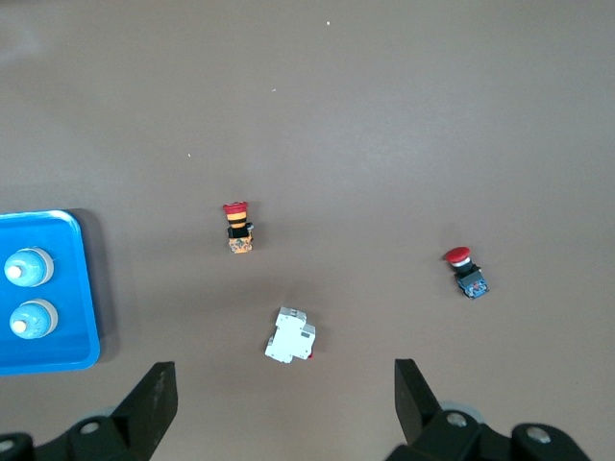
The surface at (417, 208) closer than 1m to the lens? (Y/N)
Y.

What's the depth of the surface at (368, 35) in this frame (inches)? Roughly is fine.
22in.

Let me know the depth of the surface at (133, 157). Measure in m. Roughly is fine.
0.59m.

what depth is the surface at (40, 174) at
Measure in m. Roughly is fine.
0.59m.

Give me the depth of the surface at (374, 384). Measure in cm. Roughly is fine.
63cm.

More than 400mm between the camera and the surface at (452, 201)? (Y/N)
Y.

